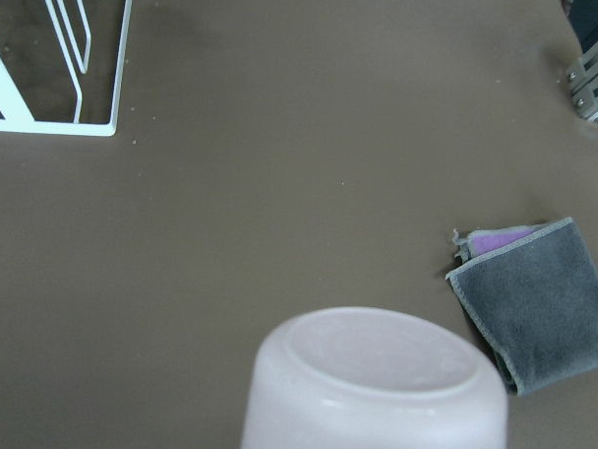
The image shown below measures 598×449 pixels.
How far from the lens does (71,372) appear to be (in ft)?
0.99

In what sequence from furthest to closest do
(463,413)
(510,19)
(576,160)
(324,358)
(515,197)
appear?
(510,19)
(576,160)
(515,197)
(463,413)
(324,358)

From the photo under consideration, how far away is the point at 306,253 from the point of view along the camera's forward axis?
0.36 metres

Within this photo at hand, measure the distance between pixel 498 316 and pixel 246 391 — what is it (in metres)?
0.20

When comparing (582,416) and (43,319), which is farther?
(582,416)

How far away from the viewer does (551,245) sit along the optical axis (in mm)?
391

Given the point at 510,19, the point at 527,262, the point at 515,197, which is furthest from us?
the point at 510,19

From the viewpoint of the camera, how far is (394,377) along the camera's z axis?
0.08m

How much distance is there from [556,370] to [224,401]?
250 mm

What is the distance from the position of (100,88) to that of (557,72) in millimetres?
463

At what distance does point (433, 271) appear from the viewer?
0.37 metres

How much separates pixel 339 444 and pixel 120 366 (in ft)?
0.89

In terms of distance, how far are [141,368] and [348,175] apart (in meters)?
0.22

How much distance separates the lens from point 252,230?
36.1 centimetres

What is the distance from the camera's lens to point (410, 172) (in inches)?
16.08

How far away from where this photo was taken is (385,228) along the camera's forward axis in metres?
0.38

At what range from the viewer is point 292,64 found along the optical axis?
1.422 ft

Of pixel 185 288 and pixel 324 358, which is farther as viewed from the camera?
pixel 185 288

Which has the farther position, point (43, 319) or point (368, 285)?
point (368, 285)

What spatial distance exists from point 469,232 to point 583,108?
20.1cm

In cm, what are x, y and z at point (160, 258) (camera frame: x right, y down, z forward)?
(-10.3, 2.5, 34.0)

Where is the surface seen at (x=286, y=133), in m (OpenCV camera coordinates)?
(-0.011, -0.081, 0.402)

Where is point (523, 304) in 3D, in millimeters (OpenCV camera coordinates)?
(182, 65, 366)
